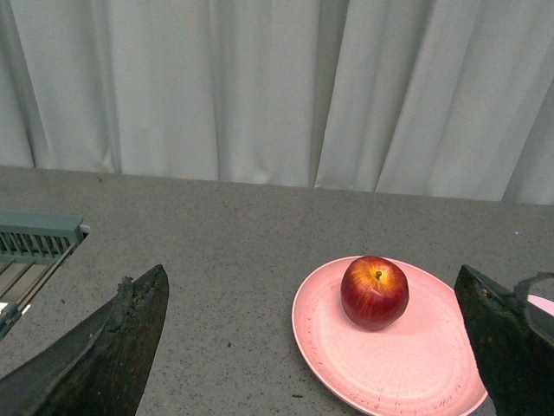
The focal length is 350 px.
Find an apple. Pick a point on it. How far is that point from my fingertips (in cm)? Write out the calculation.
Where the fingertips would meet: pixel (311, 275), depth ≈ 10.2 cm
Apple: pixel (374, 285), depth ≈ 38.6 cm
Forward = object depth − fingertip depth = 38.6 − 10.2 = 28.4 cm
Right of the fingertips ≈ 9.9 cm
Down from the fingertips ≈ 6.3 cm
Distance = √(forward² + right² + down²) = √(28.4² + 9.9² + 6.3²) = 30.7 cm
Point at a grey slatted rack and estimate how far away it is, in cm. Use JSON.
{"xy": [37, 242], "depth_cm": 56.9}
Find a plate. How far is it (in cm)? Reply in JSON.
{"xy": [414, 367], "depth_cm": 37.6}
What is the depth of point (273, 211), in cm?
64.0
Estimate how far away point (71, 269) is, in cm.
48.8
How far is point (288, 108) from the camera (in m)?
0.628
